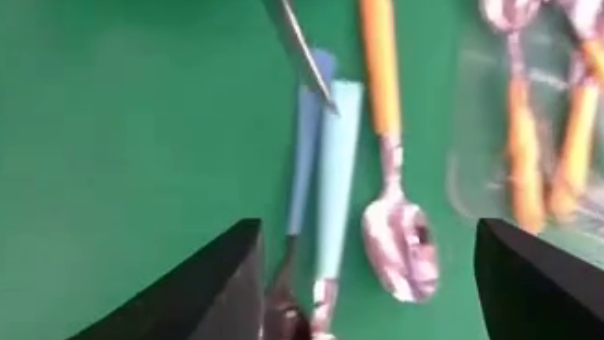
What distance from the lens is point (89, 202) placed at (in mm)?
294

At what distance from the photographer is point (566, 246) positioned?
37.9 cm

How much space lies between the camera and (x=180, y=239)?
0.30 m

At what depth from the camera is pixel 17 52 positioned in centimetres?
29.9

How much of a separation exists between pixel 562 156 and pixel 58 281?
0.31 m

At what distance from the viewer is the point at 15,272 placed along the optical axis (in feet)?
0.91

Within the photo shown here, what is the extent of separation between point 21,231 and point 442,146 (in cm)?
23.5

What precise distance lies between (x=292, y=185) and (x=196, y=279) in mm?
247

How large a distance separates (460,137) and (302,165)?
110 mm

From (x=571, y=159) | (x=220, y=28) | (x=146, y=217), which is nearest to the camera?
(x=146, y=217)

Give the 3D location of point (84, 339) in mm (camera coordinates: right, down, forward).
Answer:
(-23, 18, 66)

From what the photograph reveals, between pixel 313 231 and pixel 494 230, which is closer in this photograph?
pixel 494 230

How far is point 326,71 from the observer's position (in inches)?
13.72

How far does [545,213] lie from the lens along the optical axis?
37.5 centimetres

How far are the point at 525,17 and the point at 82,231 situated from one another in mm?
309

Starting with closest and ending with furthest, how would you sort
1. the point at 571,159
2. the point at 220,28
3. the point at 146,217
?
the point at 146,217, the point at 220,28, the point at 571,159

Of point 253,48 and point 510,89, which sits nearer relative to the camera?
point 253,48

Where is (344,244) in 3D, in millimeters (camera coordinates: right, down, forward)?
(24, 41, 331)

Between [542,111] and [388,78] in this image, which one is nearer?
[388,78]

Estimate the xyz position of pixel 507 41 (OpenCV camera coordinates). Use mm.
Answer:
(139, -87, 399)

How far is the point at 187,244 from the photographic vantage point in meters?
0.30

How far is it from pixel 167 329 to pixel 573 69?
1.343 ft

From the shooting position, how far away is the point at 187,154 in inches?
12.41
